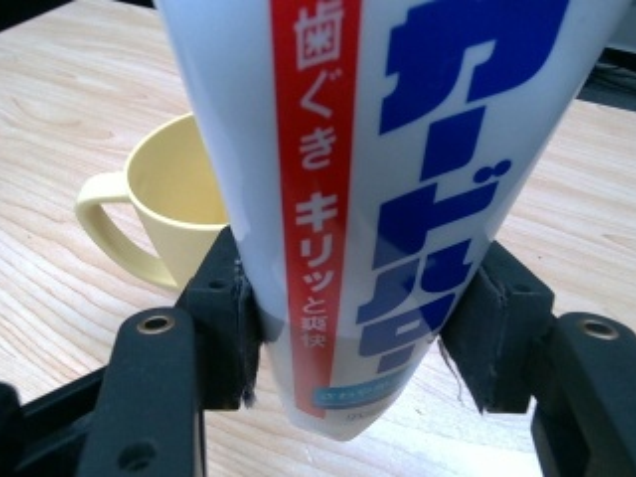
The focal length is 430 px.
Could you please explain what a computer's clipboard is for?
It temporarily holds copied or cut content so that you can paste it elsewhere.
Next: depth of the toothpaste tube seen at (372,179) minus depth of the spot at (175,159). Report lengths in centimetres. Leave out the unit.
-15.8
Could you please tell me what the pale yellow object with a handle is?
It is a mug.
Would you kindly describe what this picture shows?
A black two-fingered gripper is holding a white tube with blue and red Japanese labelling above a pale wood-grain table, with a yellow mug behind it.
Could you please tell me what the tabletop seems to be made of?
Light-coloured wood or wood-effect laminate.
